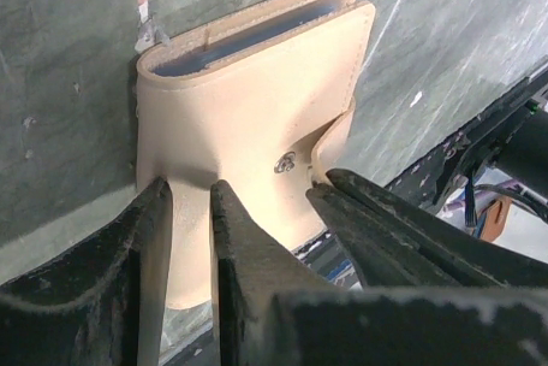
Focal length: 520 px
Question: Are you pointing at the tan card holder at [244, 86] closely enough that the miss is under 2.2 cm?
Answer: No.

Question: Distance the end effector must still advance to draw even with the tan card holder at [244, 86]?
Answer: Something like 12 mm.

